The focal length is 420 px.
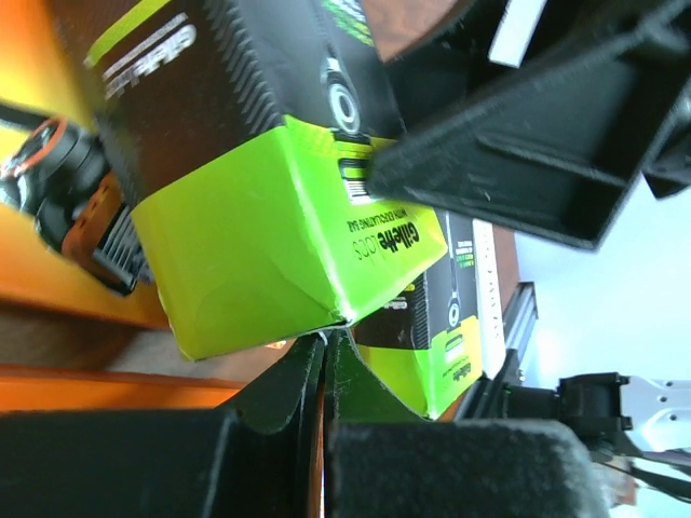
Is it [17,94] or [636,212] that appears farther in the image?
[636,212]

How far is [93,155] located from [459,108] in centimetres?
10.7

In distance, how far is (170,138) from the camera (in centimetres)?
10.4

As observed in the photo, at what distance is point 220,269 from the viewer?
10.3 cm

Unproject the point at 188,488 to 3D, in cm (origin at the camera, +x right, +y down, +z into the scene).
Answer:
(-1.2, 1.6, 3.0)

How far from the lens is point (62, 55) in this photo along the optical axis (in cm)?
11.8

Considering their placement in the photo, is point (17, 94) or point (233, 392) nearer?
point (17, 94)

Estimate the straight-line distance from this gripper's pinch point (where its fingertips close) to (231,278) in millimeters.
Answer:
54

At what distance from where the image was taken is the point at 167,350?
166mm

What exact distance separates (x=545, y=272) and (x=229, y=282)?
742 mm

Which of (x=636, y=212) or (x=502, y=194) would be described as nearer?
(x=502, y=194)

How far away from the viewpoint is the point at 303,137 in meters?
0.103

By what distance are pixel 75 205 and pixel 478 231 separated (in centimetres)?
35.5

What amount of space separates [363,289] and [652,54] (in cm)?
10.6

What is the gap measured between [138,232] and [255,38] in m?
0.059

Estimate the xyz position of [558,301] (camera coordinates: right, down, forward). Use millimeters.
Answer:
(370, 70, 751)

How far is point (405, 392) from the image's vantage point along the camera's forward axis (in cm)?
25.9

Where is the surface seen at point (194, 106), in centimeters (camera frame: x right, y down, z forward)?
(-3.8, -3.8, 10.1)

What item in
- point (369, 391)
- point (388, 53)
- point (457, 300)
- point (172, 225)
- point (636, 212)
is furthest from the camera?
point (636, 212)

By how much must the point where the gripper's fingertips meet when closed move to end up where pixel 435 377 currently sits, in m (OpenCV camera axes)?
(0.060, 0.047, 0.112)

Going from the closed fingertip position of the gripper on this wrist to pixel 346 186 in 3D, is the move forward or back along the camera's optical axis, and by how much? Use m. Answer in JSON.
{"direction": "back", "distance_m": 0.033}

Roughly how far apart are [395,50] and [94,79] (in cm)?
29.5

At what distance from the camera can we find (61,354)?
5.29 inches

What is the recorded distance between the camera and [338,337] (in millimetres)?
124

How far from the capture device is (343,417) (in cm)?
7.2

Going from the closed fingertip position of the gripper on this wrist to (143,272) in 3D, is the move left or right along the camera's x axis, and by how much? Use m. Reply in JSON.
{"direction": "left", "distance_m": 0.056}

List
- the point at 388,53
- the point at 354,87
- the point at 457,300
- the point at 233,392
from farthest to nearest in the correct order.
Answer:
the point at 388,53, the point at 457,300, the point at 233,392, the point at 354,87
